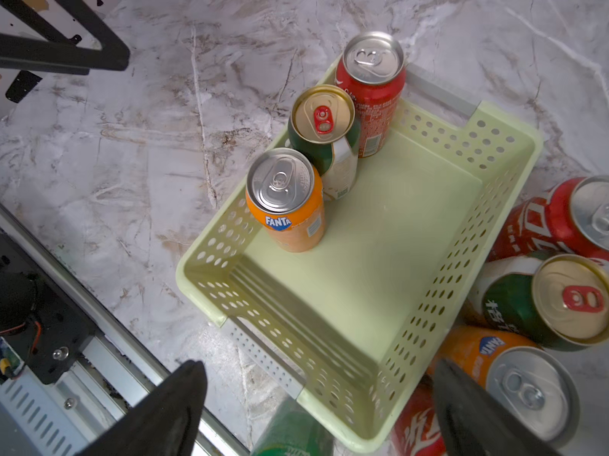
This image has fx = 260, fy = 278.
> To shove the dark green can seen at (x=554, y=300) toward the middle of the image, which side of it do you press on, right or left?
right
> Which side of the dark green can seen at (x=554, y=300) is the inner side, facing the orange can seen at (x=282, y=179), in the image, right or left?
left
